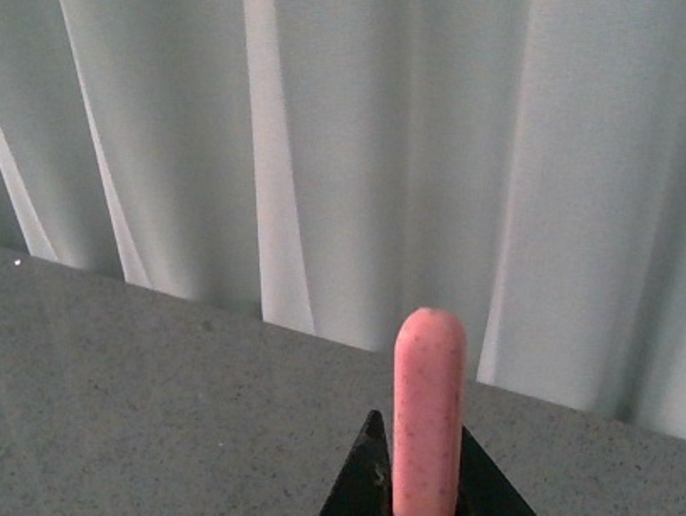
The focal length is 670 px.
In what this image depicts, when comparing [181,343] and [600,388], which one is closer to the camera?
[600,388]

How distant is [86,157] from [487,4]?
0.375 m

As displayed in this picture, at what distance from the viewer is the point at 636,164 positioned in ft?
1.299

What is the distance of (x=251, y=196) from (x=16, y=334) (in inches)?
9.89

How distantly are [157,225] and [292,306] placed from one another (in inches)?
5.52

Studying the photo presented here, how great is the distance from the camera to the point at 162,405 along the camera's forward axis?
50.9cm

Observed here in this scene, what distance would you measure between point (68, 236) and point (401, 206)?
347 millimetres

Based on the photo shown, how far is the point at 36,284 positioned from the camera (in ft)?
2.205

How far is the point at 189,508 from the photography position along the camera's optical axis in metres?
0.425

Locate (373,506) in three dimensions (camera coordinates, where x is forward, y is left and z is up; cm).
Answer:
(7.5, -0.3, -2.8)

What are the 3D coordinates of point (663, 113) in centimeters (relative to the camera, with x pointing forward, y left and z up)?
(38.9, -18.4, 8.3)

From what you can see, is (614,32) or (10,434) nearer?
(614,32)

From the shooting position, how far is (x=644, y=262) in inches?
17.66

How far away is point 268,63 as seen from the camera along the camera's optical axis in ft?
1.434

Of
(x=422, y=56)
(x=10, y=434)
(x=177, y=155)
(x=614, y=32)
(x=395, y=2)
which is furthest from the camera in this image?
(x=177, y=155)

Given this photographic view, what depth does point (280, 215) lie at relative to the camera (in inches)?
20.10

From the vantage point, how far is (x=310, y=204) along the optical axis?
49.4 centimetres

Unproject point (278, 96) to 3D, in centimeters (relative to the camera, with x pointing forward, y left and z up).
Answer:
(44.7, 4.2, 10.6)

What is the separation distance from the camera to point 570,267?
0.435 meters

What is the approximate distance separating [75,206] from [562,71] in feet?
1.523

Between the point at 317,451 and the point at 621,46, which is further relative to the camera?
the point at 317,451

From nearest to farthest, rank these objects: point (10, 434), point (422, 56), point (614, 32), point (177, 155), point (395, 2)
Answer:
point (614, 32), point (395, 2), point (422, 56), point (10, 434), point (177, 155)

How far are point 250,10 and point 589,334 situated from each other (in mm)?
314
